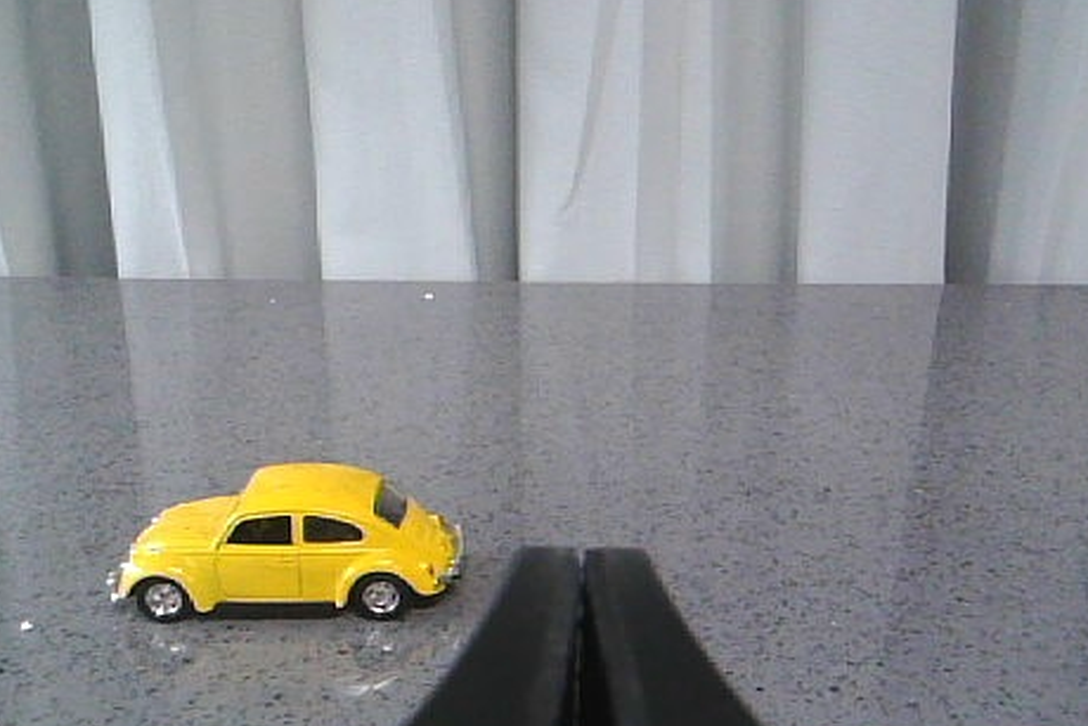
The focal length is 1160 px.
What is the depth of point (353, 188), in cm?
74.9
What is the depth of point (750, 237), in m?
0.77
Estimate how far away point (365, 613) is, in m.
0.37
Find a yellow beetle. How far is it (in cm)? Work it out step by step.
Position in the image: (315, 533)
Edges: (135, 543), (461, 540)
Span in pixels = √((461 − 135)² + (543 − 540)²) = 326 px
Real span ≈ 10.4 cm
Depth = focal length × real span / span in pixels = 1160 × 10.4 / 326 = 37.0 cm
